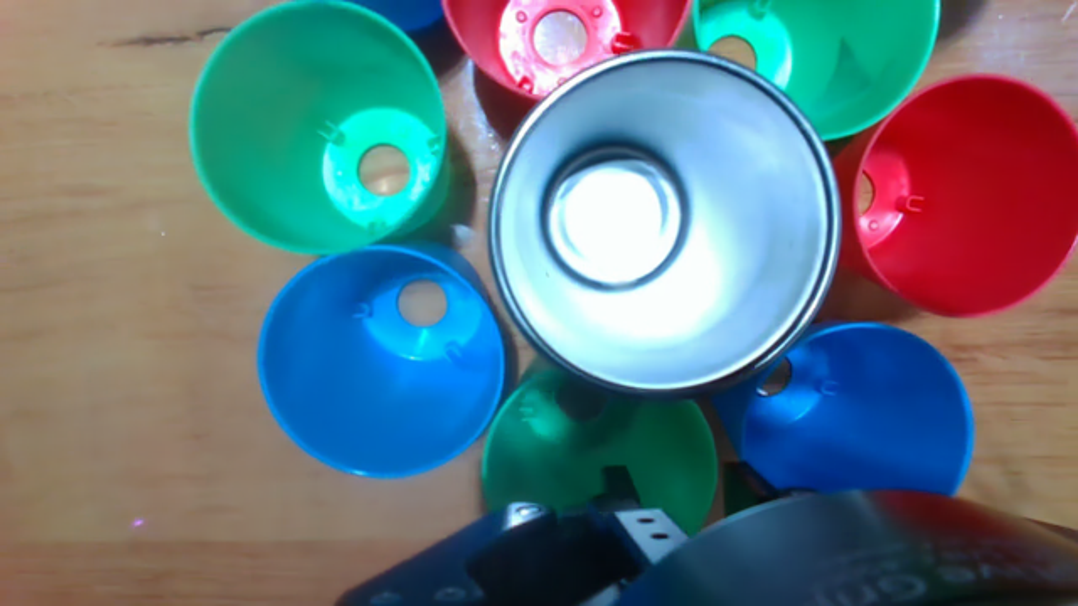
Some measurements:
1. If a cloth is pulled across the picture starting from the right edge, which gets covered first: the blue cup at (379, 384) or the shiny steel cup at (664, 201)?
The shiny steel cup.
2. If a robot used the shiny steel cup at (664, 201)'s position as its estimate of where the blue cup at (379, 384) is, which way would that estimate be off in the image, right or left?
Right.
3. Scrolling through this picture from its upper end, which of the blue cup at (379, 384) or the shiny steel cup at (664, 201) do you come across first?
The shiny steel cup.
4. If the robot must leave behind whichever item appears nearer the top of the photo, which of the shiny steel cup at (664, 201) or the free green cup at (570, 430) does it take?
The free green cup.
